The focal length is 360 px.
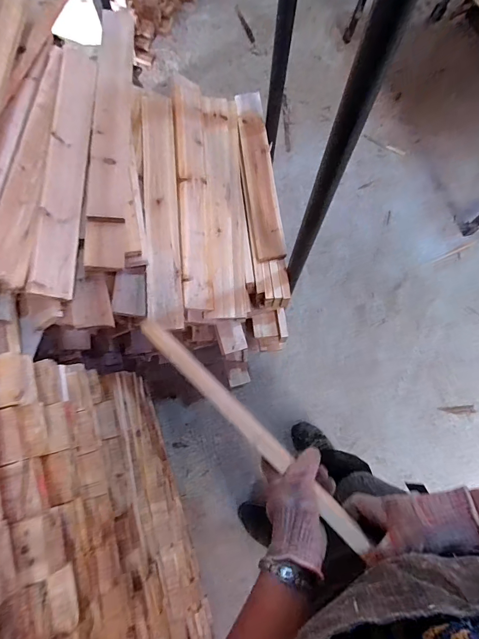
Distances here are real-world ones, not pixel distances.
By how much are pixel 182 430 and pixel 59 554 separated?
34.66 inches

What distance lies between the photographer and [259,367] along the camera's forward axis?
4.334ft

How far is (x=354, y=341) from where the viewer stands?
4.405 ft

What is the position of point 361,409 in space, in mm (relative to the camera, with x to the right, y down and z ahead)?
(439, 323, 1284)

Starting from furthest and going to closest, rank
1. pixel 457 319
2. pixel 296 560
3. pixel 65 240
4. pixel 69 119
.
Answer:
pixel 457 319 > pixel 69 119 > pixel 65 240 > pixel 296 560

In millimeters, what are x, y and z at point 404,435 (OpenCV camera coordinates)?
(584, 412, 1266)

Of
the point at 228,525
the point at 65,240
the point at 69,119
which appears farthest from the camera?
the point at 228,525

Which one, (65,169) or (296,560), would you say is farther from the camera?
(65,169)

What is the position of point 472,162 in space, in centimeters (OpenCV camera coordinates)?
(99.8, -67.2, 152.6)

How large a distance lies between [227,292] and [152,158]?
30.6cm

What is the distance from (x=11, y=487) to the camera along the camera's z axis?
1.287 feet

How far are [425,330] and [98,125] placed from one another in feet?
4.177

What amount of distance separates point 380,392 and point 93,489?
1069mm

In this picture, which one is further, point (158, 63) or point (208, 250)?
point (158, 63)

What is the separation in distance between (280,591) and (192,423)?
0.937 metres

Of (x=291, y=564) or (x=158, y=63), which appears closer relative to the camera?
(x=291, y=564)

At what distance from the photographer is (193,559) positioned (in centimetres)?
97.3

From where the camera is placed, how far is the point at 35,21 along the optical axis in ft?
2.008

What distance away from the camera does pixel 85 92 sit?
2.159 feet

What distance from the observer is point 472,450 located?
4.098 ft

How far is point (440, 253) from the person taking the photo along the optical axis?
1.493m

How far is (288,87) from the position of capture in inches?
66.27

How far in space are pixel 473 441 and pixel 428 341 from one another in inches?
14.76
